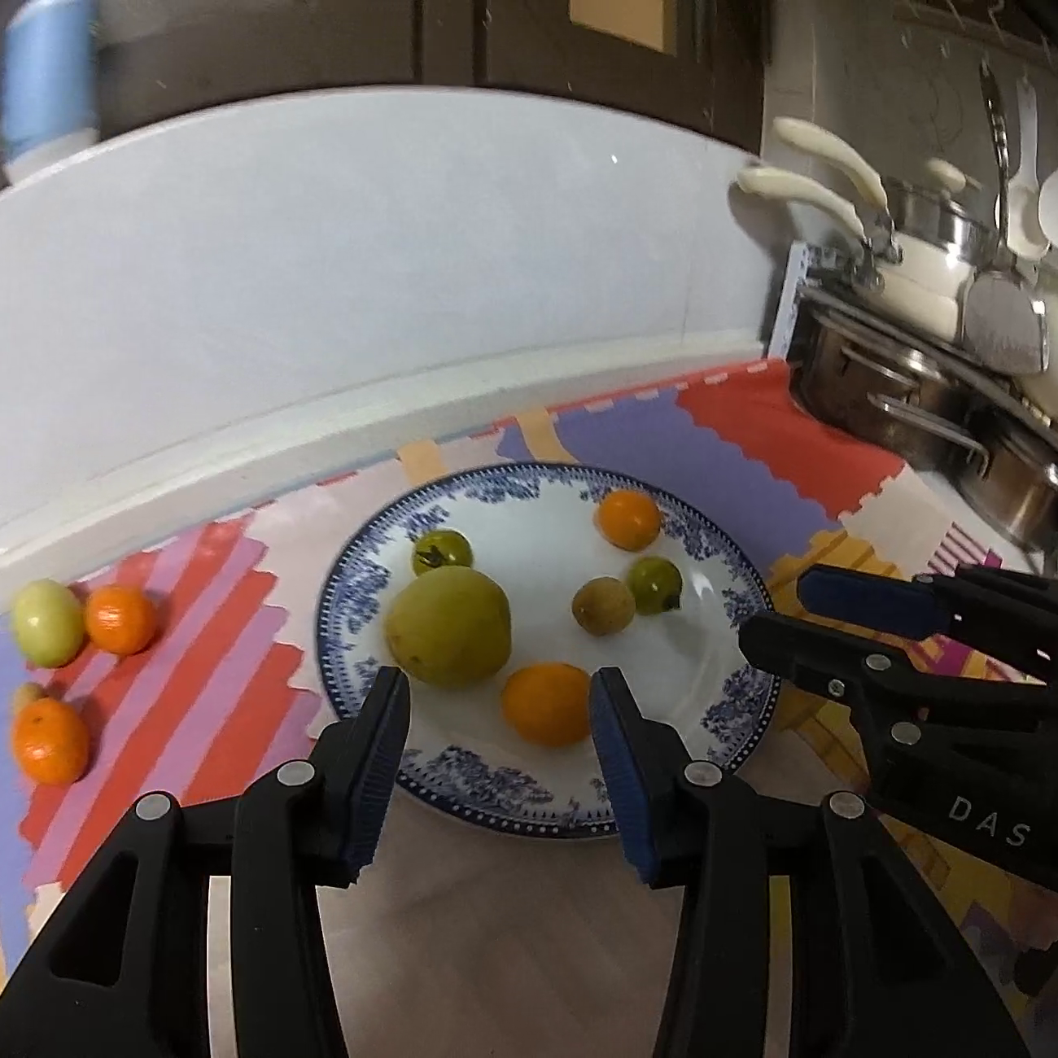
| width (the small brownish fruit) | 1.0 inches |
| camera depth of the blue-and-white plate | 7.3 inches |
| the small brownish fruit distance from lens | 8.3 inches |
